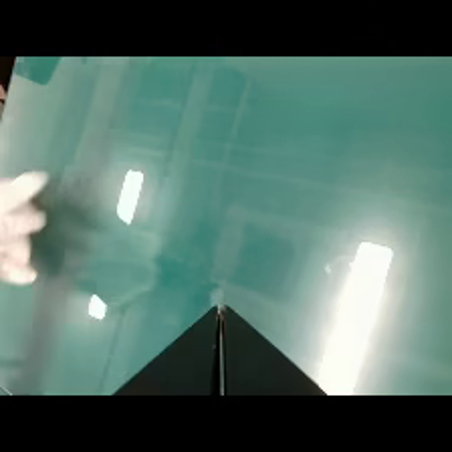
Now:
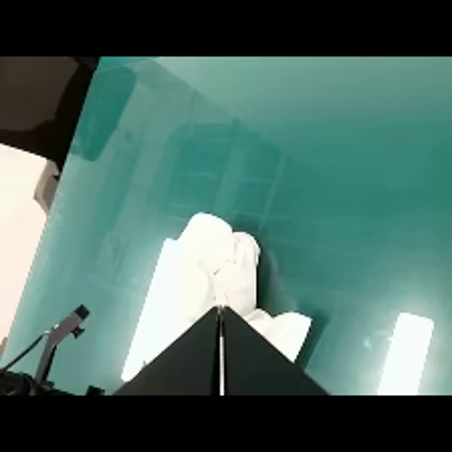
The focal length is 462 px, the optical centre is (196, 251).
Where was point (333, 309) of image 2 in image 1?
[294, 236]
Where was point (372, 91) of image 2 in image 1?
out of view
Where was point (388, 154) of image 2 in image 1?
[352, 71]
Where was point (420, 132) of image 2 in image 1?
out of view
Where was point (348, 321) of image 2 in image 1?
[308, 248]
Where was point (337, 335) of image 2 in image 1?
[297, 262]
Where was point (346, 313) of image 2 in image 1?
[306, 240]
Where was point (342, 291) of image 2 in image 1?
[302, 218]
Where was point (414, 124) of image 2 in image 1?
out of view
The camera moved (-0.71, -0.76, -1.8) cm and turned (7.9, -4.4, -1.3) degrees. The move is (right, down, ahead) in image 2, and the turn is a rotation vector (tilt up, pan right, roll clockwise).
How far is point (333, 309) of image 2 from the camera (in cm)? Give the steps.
Same point in image 1: (294, 236)
Lens distortion: small
Corrected for the turn = (294, 236) rotated by (-7.9, 4.4, 1.3) degrees = (332, 303)
Shift in y = 303 - 309 = -6 px, too small to triangulate
Depth by eye: about 43.0 cm
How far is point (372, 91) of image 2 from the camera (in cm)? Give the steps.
Same point in image 1: out of view, so can't triangulate
Depth by eye: about 46.8 cm
